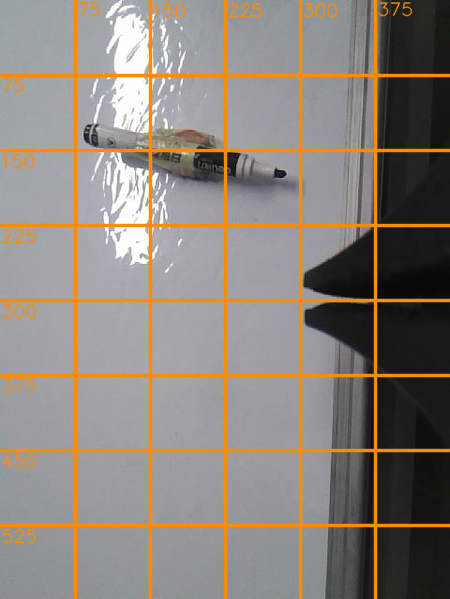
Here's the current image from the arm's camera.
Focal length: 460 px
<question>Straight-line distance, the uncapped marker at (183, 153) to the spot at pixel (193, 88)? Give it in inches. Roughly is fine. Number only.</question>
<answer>2</answer>
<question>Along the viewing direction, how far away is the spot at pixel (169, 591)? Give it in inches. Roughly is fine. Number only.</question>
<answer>12</answer>
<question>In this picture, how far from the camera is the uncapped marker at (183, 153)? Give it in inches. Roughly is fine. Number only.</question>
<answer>11</answer>
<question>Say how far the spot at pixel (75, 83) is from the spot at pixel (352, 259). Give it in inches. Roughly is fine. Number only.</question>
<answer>13</answer>
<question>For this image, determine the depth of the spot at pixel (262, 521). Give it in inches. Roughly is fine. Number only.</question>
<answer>12</answer>
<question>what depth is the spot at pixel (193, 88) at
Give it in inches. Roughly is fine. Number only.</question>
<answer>12</answer>
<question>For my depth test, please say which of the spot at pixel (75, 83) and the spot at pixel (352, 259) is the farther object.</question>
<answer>spot at pixel (75, 83)</answer>
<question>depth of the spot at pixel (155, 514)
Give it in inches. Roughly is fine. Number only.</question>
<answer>13</answer>
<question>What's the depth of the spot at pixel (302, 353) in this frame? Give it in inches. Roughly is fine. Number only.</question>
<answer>11</answer>
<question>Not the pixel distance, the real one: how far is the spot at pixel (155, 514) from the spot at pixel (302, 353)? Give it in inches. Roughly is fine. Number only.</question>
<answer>6</answer>
